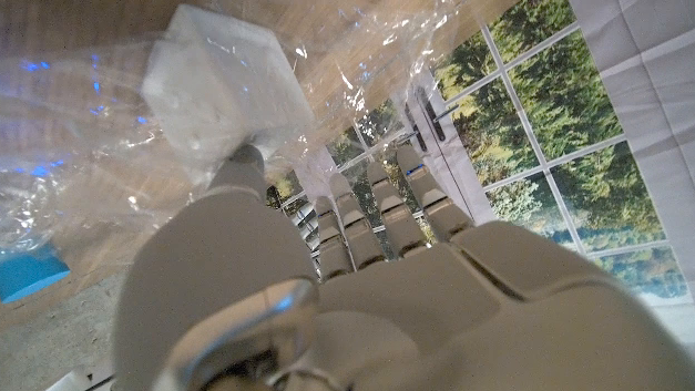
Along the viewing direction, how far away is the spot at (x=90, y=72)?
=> About 9.9 centimetres
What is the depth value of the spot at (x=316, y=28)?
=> About 16.7 centimetres
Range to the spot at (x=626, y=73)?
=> About 42.3 centimetres
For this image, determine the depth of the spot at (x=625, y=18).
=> About 40.8 centimetres
